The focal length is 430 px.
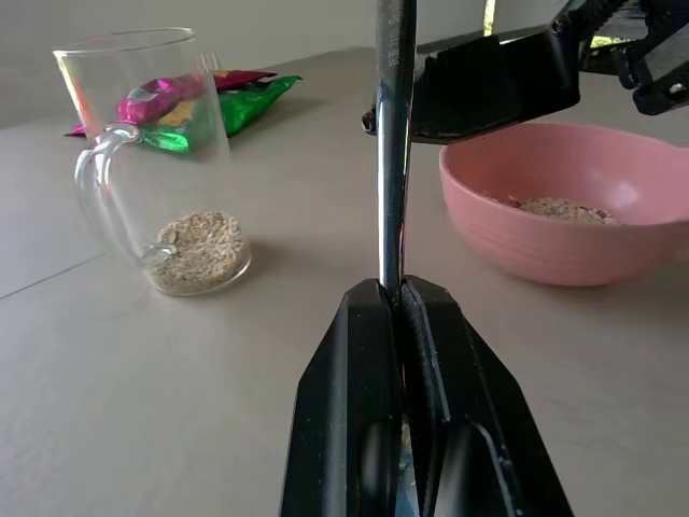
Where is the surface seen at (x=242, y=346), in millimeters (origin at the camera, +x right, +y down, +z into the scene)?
(-47, 39, 194)

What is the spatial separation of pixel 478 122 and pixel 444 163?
0.269 ft

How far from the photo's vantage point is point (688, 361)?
0.17 metres

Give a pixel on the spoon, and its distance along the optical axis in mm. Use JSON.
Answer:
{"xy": [395, 139], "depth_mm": 89}

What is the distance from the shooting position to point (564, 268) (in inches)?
7.73

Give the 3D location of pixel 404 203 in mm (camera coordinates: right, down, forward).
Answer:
(13, -13, 93)

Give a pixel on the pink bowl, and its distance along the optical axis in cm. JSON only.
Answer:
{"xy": [560, 205], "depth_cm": 26.6}

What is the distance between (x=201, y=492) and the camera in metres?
0.14

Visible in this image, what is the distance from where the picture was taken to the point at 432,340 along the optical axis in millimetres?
68

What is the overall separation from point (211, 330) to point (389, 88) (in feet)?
0.51

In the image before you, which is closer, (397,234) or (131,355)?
(397,234)

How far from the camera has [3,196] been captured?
358 millimetres

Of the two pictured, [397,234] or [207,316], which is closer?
[397,234]

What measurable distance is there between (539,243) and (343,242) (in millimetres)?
116

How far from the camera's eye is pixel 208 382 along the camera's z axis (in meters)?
0.18

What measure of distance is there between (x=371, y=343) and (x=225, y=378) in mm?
129

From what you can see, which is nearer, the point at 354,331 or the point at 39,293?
the point at 354,331

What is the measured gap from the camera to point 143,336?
0.20 meters

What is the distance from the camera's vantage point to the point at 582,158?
26.8cm
